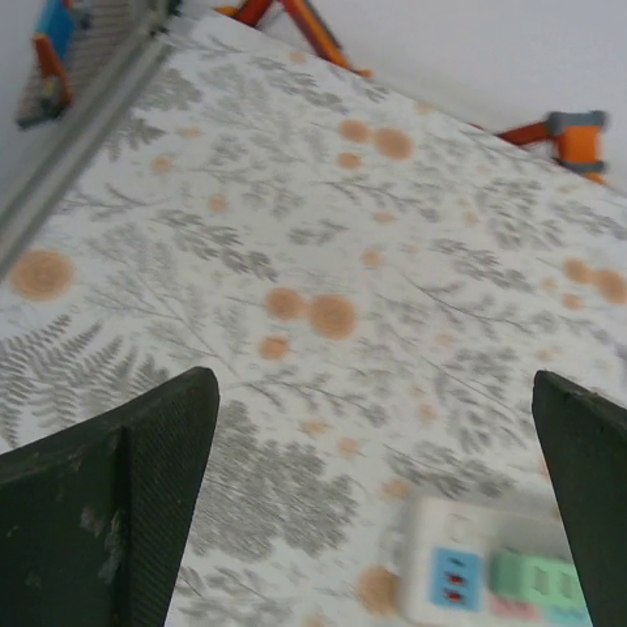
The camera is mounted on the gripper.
[INFO] the white power strip at (453, 538) sideways correction: 2.2 inches right
